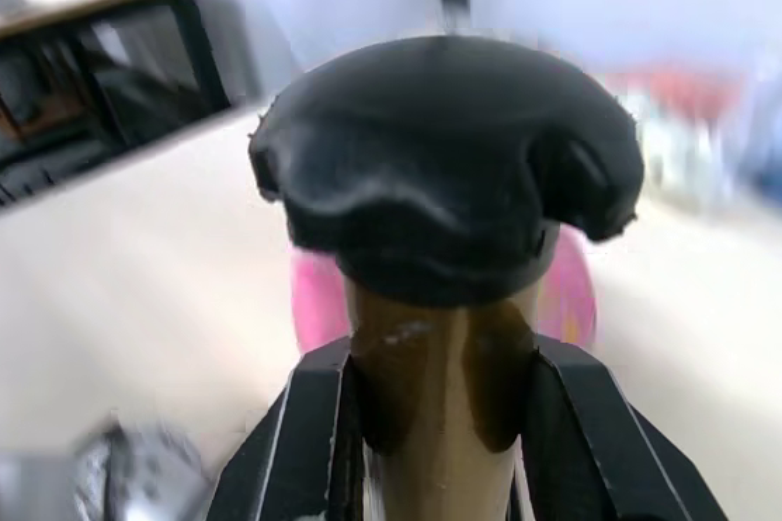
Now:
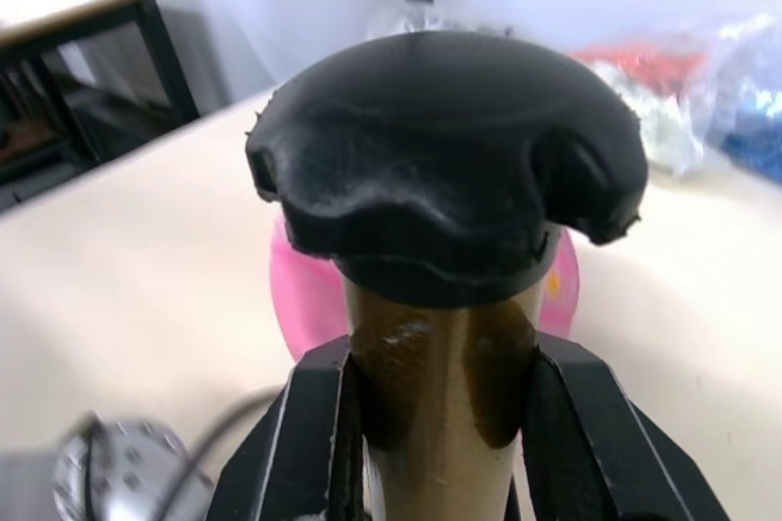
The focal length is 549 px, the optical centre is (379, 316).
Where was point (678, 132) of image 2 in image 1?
[707, 165]
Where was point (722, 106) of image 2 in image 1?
[755, 141]
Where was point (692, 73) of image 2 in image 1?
[726, 106]
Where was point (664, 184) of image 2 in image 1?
[690, 219]
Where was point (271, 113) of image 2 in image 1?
on the gripper
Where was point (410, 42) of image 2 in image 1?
on the gripper
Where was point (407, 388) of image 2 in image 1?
on the gripper
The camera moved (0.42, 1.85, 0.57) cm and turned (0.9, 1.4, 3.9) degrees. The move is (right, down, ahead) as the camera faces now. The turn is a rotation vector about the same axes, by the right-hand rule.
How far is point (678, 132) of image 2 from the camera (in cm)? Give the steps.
Same point in image 1: (707, 165)
Lens distortion: small
Without the rotation = (707, 165) rotated by (-0.9, -1.4, -3.9) degrees = (677, 155)
Disparity in y = 155 - 132 = 23 px
Pixels from centre = 155 - 316 = -161 px
Depth = (focal length * move down - pixels from centre * move ahead) / disparity = (549 * 1.85 - (-161) * 0.57) / 23 = (1015.65 - (-91.77)) / 23 = 1107.42 / 23 = 48.1 cm
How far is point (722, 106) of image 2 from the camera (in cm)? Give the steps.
Same point in image 1: (755, 141)
Lens distortion: too large to triangulate
Estimated depth: about 47.4 cm
